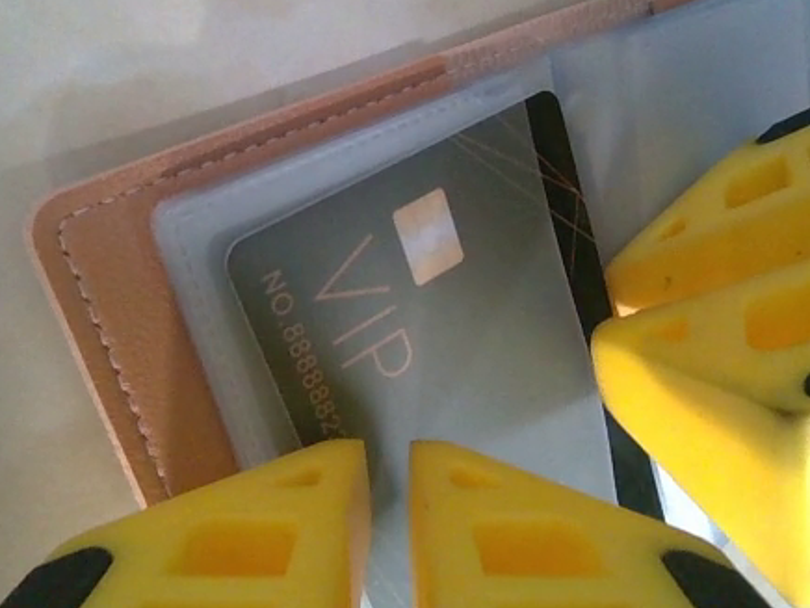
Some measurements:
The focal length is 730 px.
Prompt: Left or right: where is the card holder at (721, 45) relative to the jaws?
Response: The answer is right.

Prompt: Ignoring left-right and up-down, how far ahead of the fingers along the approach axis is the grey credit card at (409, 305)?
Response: Something like 15 millimeters.

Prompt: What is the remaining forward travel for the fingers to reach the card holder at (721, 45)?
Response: 65 millimeters forward.

